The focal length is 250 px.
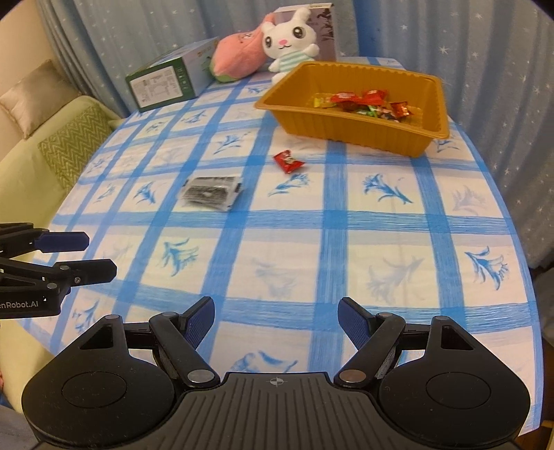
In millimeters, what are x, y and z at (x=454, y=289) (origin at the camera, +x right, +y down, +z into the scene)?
(174, 48, 207)

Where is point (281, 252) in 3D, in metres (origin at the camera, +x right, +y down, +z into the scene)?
(0.005, 0.013, 0.272)

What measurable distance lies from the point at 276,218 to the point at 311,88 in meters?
0.32

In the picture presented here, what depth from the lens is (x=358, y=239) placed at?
10.36 inches

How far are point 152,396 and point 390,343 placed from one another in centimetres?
6.8

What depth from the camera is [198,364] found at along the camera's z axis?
6.2 centimetres

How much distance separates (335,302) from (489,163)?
0.95m

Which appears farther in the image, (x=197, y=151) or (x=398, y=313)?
(x=197, y=151)

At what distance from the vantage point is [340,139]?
1.172ft

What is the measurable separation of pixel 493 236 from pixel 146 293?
41.3 cm

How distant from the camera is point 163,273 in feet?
0.93

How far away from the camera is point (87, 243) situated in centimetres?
20.8

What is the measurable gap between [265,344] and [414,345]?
16.2 centimetres

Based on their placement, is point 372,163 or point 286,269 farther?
point 372,163

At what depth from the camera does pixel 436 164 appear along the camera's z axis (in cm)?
30.5

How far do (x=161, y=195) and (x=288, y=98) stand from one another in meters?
0.26

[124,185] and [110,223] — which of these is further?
[124,185]

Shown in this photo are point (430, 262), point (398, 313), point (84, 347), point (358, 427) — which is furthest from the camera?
point (430, 262)

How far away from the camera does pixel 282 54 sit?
459mm

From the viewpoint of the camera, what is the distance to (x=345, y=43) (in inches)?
23.94

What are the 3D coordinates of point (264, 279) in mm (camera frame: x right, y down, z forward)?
(-12, 39, 257)

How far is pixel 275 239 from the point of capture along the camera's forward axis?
283 mm

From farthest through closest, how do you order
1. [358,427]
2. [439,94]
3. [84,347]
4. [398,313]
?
[439,94] > [398,313] > [84,347] > [358,427]
